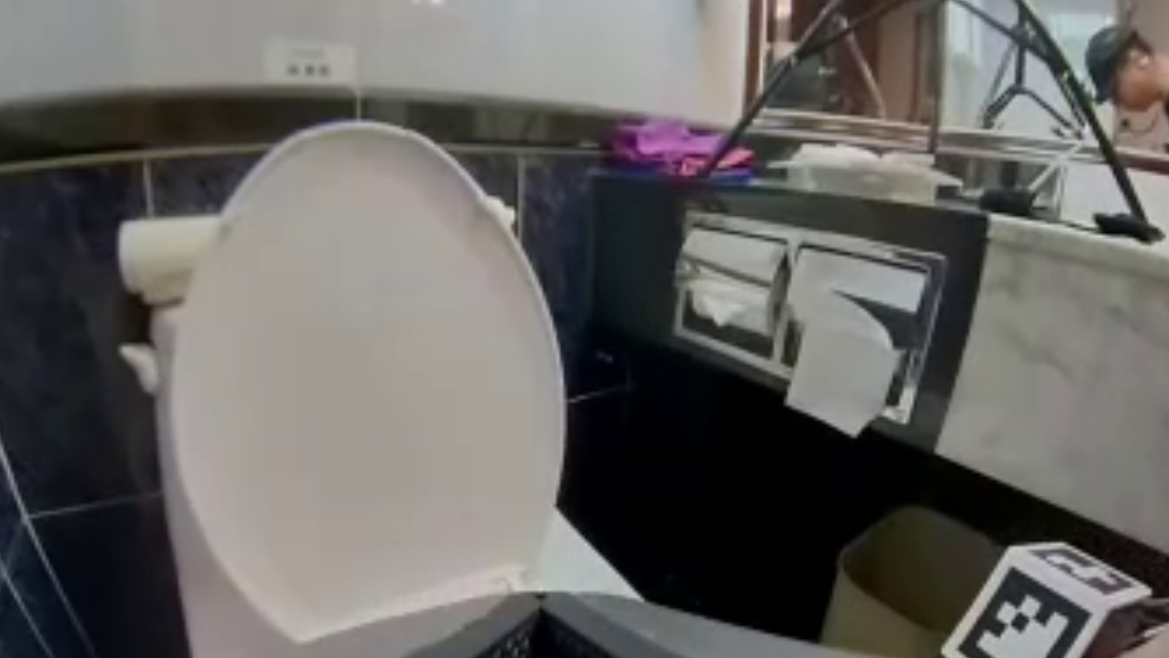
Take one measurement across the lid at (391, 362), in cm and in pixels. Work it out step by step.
True size ~ 34.0 cm
Edge pixels: (171, 421), (547, 322)
Apparent size = sqrt((547 - 171)**2 + (421 - 322)**2) = 389 px
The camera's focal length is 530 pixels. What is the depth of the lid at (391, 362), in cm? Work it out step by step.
Depth = focal length * true size / apparent size = 530 * 34.0 / 389 = 46.3 cm
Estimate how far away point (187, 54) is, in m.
0.466
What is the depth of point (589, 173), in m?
0.777
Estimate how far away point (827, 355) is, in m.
0.503
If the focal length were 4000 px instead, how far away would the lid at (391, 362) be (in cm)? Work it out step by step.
Depth = focal length * true size / apparent size = 4000 * 34.0 / 389 = 349.6 cm
